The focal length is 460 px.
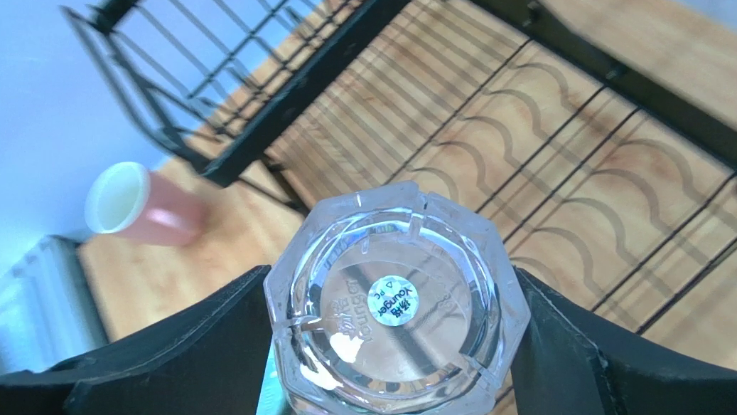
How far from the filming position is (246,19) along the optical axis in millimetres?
651

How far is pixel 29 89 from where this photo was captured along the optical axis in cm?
56.0

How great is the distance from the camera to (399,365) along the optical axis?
10.9cm

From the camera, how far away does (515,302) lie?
11.2cm

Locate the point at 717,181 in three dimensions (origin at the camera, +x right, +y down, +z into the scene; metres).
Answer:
(0.272, -0.020, 0.344)

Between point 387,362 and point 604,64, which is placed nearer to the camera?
point 387,362

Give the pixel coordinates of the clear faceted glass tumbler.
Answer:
[396, 288]

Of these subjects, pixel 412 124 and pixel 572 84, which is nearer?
pixel 572 84

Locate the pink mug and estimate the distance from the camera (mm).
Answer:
(141, 205), 490 mm

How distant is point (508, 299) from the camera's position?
112 mm

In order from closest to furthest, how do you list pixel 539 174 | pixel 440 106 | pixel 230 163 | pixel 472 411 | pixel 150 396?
pixel 150 396
pixel 472 411
pixel 230 163
pixel 539 174
pixel 440 106

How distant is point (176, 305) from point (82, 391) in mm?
552

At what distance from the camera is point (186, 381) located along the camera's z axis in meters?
0.084

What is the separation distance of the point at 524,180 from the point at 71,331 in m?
0.608

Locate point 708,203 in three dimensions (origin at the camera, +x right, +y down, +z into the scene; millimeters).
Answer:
(264, -3, 342)

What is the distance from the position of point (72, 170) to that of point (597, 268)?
0.677m

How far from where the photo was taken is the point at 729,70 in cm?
38.3

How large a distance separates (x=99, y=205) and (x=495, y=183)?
1.426 feet

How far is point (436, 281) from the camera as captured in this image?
116 mm
